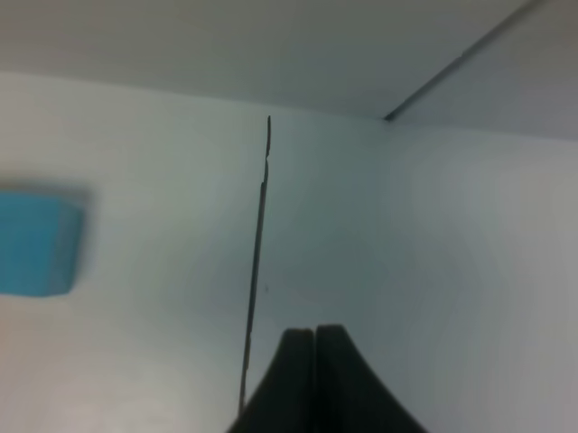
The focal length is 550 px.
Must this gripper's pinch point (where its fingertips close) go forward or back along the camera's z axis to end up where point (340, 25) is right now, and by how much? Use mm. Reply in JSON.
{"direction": "forward", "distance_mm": 74}

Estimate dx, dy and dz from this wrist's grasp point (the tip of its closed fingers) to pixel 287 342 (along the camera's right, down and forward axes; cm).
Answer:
(-0.3, -0.5, -1.2)

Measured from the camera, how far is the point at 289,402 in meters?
0.086

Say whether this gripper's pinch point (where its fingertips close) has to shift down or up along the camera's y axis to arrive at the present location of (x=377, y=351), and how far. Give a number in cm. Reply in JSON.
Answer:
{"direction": "down", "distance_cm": 3.7}

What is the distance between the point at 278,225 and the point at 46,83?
0.439ft

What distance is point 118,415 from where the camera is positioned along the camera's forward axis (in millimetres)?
256

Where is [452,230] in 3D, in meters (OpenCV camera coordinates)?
(0.085, 0.007, 0.290)

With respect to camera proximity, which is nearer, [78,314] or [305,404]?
[305,404]

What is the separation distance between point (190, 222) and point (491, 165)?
16.3cm

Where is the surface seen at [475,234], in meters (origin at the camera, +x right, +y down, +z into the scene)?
(0.097, 0.009, 0.291)

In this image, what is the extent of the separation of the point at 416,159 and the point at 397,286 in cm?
6.9

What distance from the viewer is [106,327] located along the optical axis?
10.27 inches

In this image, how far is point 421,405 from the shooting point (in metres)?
0.273

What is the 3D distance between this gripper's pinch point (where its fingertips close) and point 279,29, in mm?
129

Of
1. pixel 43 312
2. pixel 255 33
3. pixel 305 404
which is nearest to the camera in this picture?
pixel 305 404

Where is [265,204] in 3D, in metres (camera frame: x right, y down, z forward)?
(-0.013, -0.006, 0.279)

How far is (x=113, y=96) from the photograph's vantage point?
0.277 metres

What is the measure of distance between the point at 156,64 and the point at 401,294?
0.162 metres

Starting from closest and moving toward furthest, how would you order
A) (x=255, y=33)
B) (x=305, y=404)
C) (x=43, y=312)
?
1. (x=305, y=404)
2. (x=255, y=33)
3. (x=43, y=312)

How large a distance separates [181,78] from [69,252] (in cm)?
9.5

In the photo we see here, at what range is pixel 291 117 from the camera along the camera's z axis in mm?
288

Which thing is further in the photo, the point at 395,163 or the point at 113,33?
the point at 395,163

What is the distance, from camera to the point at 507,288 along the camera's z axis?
288 mm

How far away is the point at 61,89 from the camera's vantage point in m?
0.274

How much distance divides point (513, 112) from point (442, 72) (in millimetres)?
61

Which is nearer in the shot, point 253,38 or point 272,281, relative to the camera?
point 253,38

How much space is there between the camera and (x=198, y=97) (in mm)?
282
